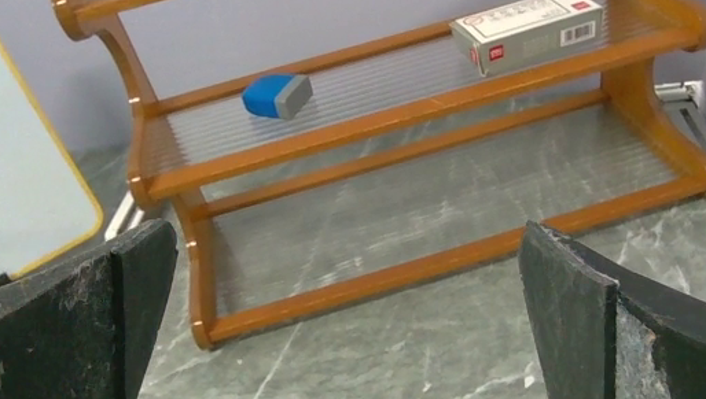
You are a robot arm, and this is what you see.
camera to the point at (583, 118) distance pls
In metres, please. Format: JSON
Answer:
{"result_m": 0.669}
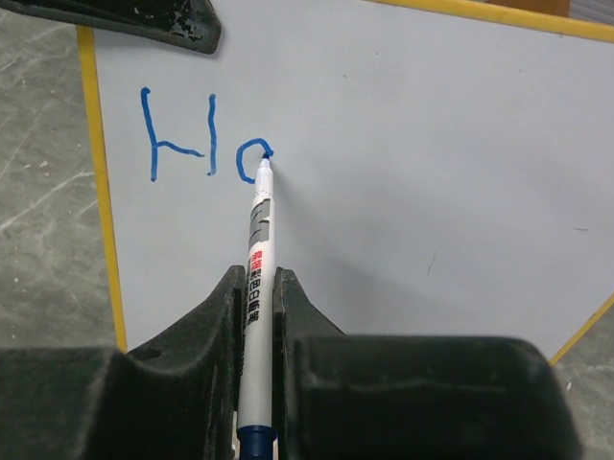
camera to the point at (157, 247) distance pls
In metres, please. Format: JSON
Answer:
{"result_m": 0.232}
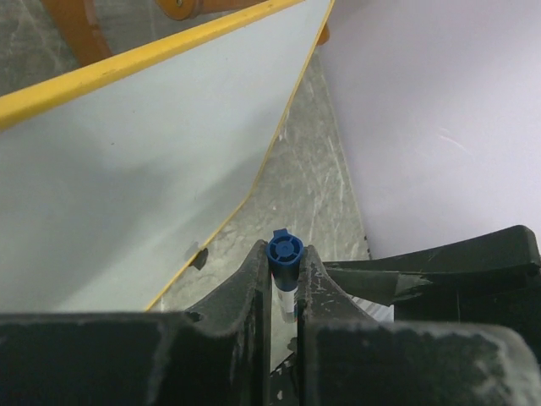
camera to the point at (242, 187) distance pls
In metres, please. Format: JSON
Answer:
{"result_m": 0.430}
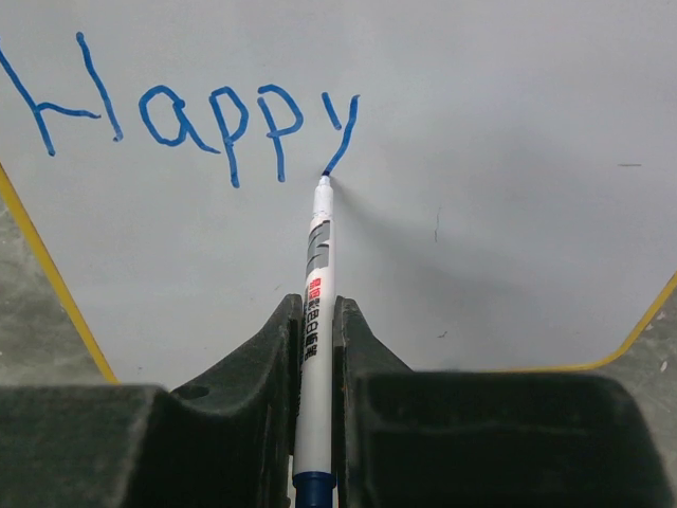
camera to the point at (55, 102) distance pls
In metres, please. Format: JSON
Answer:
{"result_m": 0.174}
